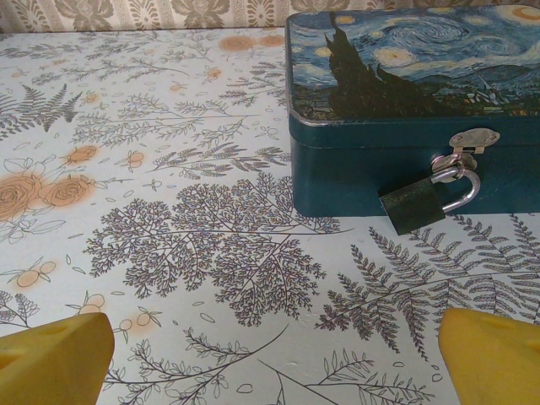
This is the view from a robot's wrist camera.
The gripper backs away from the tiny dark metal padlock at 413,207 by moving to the left.
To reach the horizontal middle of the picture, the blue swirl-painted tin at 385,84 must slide left.
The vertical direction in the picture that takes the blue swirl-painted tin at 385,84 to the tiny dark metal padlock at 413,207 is down.
